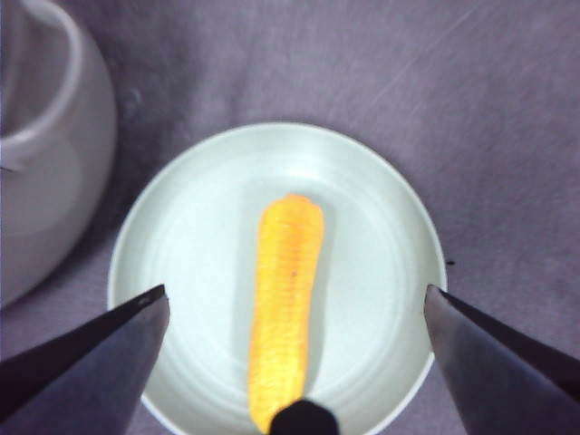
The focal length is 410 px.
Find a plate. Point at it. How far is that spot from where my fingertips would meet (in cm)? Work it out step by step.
Where the fingertips would meet: at (297, 295), depth ≈ 13.4 cm
Plate: at (190, 254), depth ≈ 26.8 cm
Forward = object depth - fingertip depth = 26.8 - 13.4 = 13.4 cm
Right of the fingertips ≈ -7.0 cm
Down from the fingertips ≈ -0.1 cm
Straight-line distance = sqrt(forward^2 + right^2 + down^2) = sqrt(13.4^2 + (-7.0)^2 + (-0.1)^2) = 15.1 cm
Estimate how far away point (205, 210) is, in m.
0.272
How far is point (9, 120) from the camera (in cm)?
16.8
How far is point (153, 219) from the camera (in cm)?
26.0
